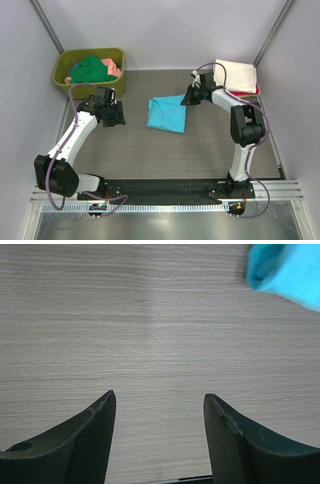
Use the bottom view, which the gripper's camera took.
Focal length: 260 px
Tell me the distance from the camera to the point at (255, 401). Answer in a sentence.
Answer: The z-distance from the camera to the point at (255, 401) is 34.0 centimeters.
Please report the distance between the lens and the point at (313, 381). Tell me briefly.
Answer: The depth of the point at (313, 381) is 34.5 centimeters.
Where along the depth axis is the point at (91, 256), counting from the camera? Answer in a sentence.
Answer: The estimated depth of the point at (91, 256) from the camera is 23.9 centimeters.
